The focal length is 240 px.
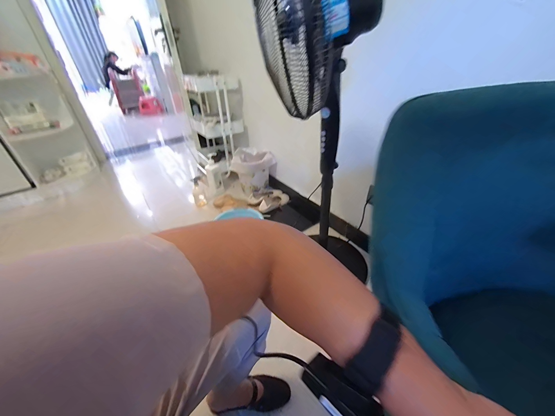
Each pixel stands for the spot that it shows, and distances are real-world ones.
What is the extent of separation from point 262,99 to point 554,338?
2520 millimetres

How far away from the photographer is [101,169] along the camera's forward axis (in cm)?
203.8

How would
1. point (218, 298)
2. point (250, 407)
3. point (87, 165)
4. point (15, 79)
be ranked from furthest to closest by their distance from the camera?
point (87, 165)
point (15, 79)
point (250, 407)
point (218, 298)

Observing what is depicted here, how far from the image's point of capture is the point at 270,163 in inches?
62.31

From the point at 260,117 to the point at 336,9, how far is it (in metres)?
2.066

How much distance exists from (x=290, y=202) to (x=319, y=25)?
104.9 cm

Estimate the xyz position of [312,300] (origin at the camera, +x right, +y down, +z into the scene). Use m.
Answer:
(0.029, 0.078, 0.199)

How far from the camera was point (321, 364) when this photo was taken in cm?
22.7

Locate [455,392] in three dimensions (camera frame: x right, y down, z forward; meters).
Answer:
(0.134, 0.139, 0.177)

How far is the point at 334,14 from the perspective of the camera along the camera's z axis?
1.707ft

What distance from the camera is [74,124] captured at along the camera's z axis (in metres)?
1.799

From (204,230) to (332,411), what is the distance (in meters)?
0.193

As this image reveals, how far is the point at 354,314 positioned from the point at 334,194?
1119 millimetres

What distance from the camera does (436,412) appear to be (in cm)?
17.3

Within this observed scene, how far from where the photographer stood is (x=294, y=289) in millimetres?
202

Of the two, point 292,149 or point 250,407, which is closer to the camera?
point 250,407

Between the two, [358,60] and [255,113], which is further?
[255,113]

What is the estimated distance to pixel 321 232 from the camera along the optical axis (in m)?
1.021

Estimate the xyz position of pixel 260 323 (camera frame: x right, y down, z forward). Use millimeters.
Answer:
(-31, 213, 434)

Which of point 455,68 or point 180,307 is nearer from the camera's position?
point 180,307

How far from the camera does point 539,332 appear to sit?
38.5cm

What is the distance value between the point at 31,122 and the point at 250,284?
2.230 m

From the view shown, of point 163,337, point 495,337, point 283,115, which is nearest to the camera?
point 163,337
